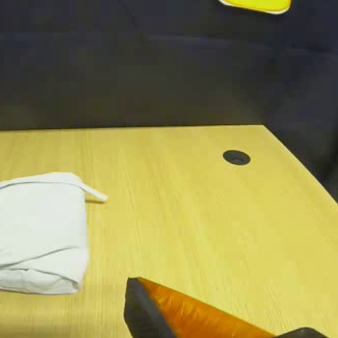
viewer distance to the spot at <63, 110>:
63.0 centimeters
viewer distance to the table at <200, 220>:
49.6 centimeters
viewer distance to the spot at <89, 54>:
55.1 centimeters
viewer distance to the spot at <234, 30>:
58.4 centimeters
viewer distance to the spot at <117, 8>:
49.9 centimeters
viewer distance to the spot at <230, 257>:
43.9 centimeters
